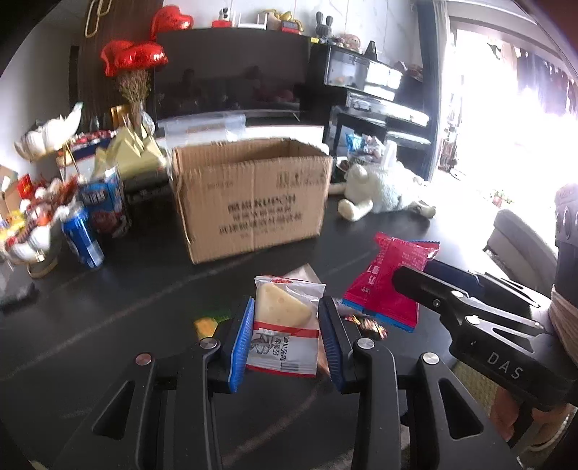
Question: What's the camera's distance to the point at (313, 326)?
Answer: 0.116 meters.

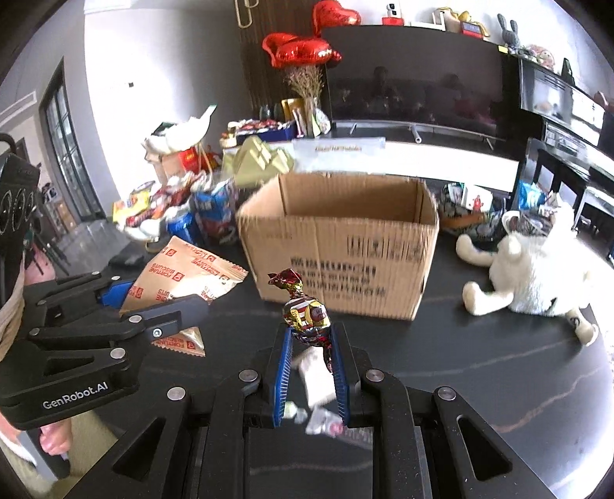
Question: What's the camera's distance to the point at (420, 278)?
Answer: 0.251 meters.

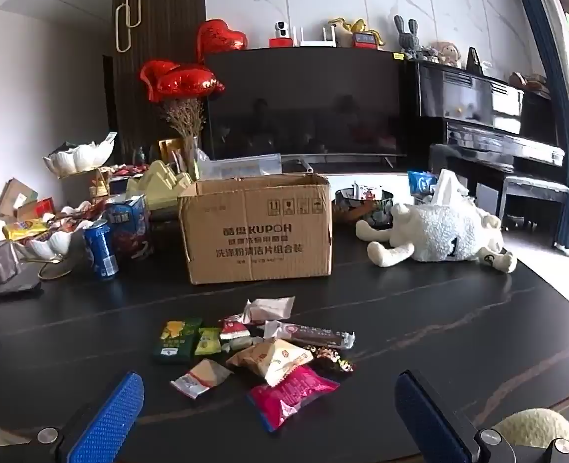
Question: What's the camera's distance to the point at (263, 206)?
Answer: 0.450 meters.

